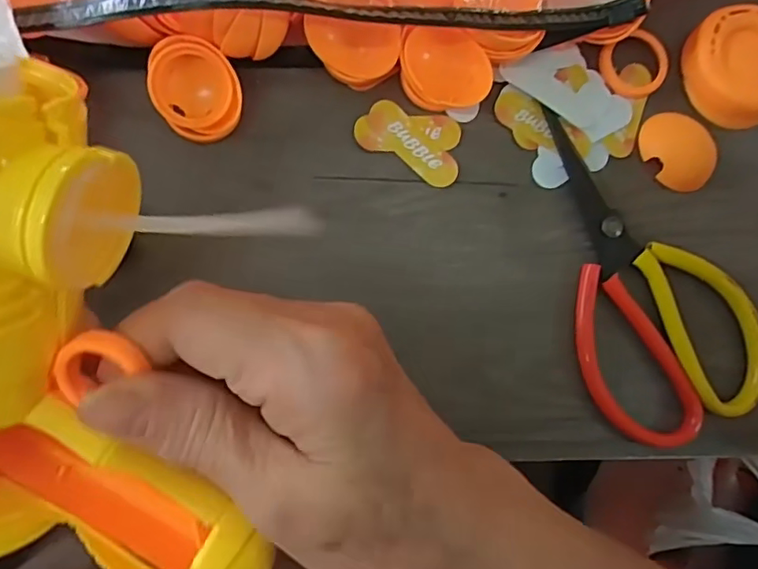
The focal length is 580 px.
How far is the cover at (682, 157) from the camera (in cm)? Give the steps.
Endpoints: (639, 151), (717, 151)
Real size ≈ 4.0 cm
Size in the image = 717 − 639 = 78 px
Distance = focal length × real size ÷ size in the image = 580 × 4.0 ÷ 78 = 29.7 cm
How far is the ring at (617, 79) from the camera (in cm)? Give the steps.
Endpoints: (598, 64), (668, 64)
Real size ≈ 3.6 cm
Size in the image = 668 − 598 = 70 px
Distance = focal length × real size ÷ size in the image = 580 × 3.6 ÷ 70 = 29.8 cm
